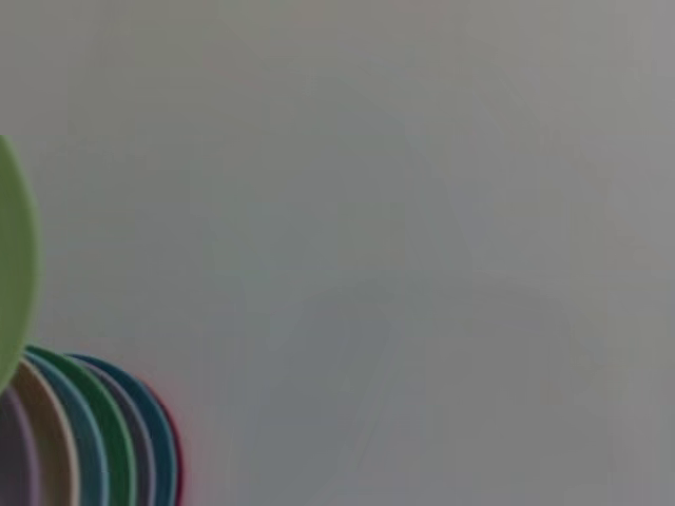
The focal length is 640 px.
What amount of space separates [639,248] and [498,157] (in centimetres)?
12.8

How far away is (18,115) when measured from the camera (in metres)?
0.55

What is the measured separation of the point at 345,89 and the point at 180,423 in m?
0.31

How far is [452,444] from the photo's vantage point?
1.577 ft

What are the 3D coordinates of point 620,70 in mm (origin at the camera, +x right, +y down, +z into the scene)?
(225, -151, 527)

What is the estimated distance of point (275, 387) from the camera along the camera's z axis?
1.646 ft

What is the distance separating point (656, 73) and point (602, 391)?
261 millimetres

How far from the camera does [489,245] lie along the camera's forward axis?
1.668 feet

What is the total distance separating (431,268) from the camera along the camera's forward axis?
510mm

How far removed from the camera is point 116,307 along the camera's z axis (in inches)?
20.72

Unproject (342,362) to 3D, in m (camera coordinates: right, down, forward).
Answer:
(-0.002, 0.085, 0.501)

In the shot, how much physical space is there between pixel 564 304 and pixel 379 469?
18.9 centimetres

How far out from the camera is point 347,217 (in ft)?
1.73

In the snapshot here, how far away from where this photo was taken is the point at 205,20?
575 mm

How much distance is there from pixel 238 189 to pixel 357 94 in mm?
130

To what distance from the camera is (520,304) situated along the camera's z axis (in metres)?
0.49

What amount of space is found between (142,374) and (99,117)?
227 mm

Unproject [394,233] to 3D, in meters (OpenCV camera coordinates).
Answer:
(0.041, -0.017, 0.519)
